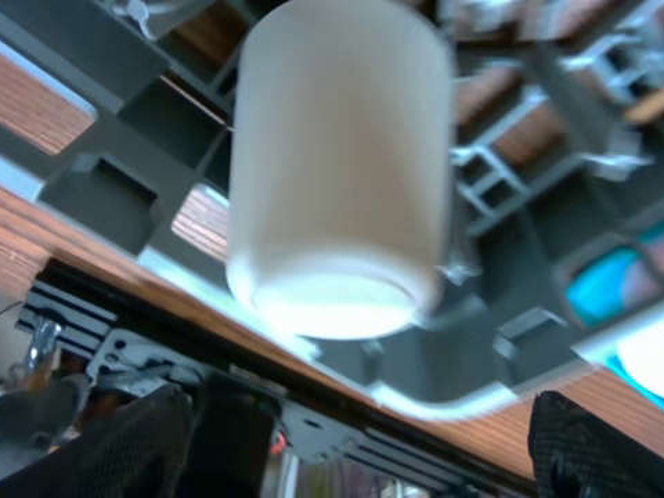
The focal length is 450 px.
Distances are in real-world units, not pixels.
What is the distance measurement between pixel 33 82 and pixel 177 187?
11.5 cm

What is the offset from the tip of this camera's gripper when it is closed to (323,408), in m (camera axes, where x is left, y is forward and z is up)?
(0.012, 0.243, -0.086)

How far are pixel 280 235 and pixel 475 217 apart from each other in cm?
13.7

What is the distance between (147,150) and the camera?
0.15m

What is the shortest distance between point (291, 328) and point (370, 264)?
0.105 ft

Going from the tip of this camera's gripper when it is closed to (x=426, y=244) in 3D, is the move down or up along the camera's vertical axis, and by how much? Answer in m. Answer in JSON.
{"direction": "up", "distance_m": 0.035}

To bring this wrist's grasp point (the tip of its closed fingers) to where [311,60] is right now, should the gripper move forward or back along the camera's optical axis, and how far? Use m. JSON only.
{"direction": "forward", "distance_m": 0.022}

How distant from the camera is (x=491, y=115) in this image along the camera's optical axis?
182 mm

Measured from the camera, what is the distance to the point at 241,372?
0.31 meters

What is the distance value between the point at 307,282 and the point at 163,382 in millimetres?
261

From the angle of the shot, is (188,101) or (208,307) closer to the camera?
(188,101)

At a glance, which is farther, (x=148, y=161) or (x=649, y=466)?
(x=148, y=161)

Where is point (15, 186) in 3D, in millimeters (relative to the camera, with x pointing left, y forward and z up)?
(81, 120, 16)

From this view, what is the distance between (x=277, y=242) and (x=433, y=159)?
48 millimetres

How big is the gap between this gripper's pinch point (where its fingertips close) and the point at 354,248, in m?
0.03

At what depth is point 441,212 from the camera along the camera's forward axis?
0.383 feet

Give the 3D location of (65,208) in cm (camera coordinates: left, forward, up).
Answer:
(7.2, 12.7, 1.1)

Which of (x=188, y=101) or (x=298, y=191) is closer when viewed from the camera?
(x=298, y=191)

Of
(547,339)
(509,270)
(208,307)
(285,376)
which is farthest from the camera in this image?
(285,376)

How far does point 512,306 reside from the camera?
176 millimetres

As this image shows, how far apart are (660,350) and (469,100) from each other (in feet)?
0.54

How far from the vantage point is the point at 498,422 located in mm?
359

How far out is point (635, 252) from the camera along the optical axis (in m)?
0.15

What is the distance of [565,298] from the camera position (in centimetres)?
16.0

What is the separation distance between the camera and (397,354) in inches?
6.96

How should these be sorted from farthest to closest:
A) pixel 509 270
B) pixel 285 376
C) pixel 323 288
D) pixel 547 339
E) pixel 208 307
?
pixel 285 376 → pixel 208 307 → pixel 509 270 → pixel 547 339 → pixel 323 288

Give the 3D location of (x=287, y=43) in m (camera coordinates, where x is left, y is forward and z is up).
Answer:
(0.012, 0.121, 0.055)
